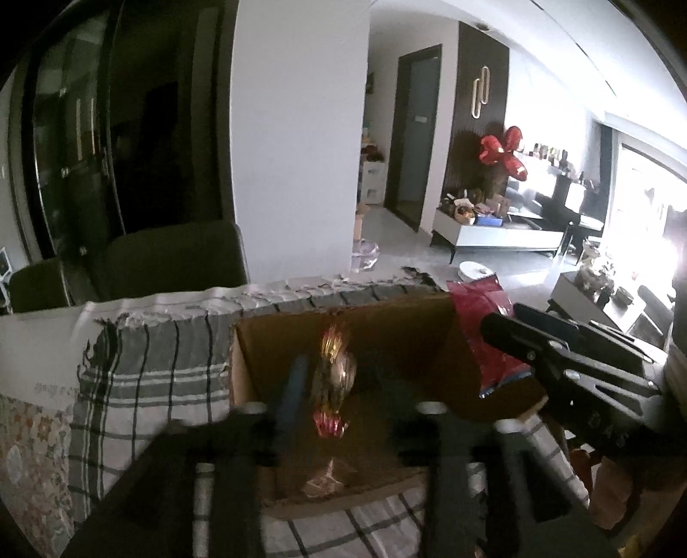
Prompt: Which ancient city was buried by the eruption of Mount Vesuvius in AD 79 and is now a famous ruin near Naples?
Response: The city was Pompeii.

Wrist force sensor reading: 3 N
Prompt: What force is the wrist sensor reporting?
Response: The wrist sensor is reporting a force of 3 N.

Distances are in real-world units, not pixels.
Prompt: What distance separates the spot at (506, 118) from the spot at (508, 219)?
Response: Approx. 1054 millimetres

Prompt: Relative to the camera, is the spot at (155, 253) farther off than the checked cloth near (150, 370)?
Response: Yep

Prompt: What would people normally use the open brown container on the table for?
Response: Storing or shipping things

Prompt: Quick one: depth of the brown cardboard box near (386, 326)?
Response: Approx. 247 millimetres

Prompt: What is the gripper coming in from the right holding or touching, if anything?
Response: A red packet

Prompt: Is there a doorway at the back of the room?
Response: Yes, there is

